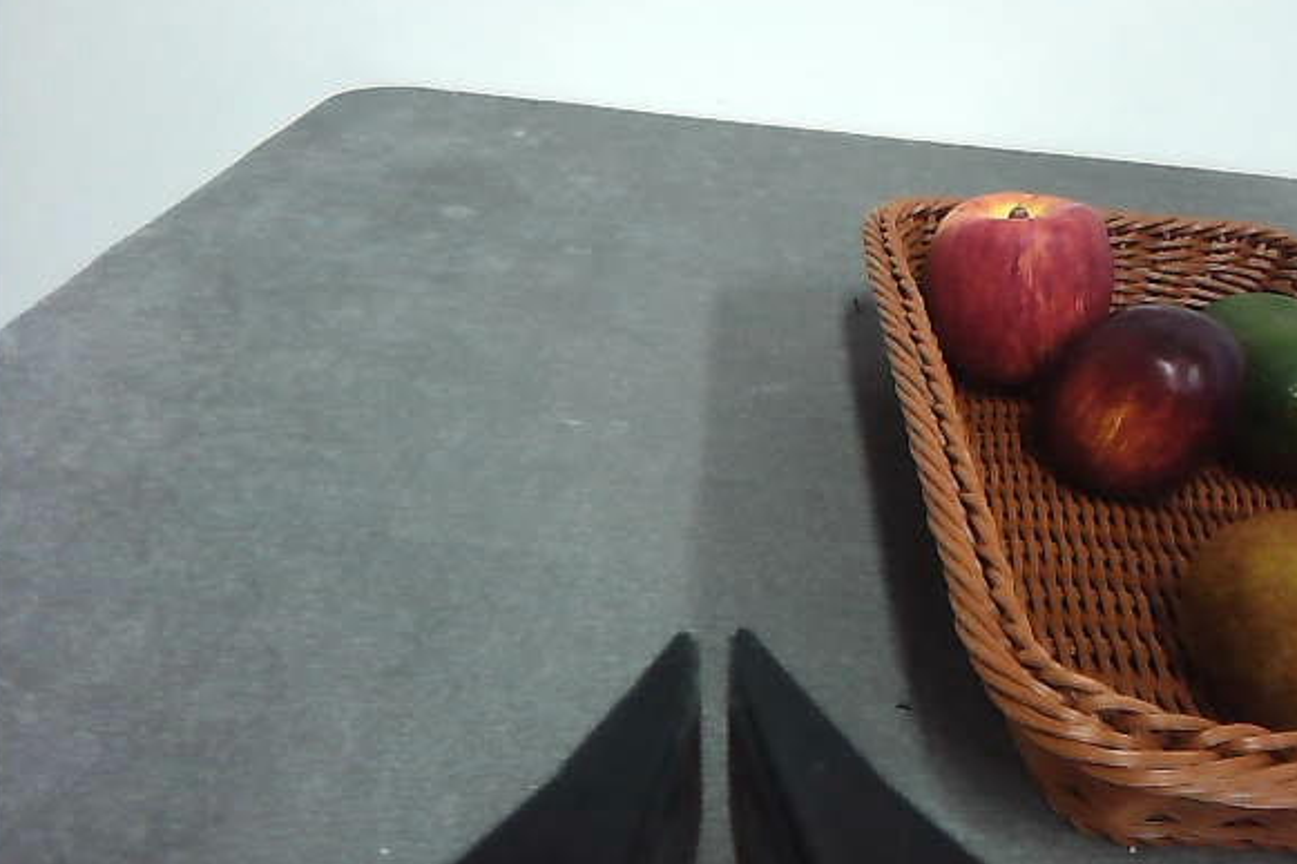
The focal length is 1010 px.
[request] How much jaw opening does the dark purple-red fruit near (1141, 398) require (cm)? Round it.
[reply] 7 centimetres
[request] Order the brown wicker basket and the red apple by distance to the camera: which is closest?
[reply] the brown wicker basket
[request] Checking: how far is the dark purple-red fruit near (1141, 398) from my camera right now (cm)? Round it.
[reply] 32 centimetres
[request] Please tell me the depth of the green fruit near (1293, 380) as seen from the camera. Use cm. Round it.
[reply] 34 centimetres
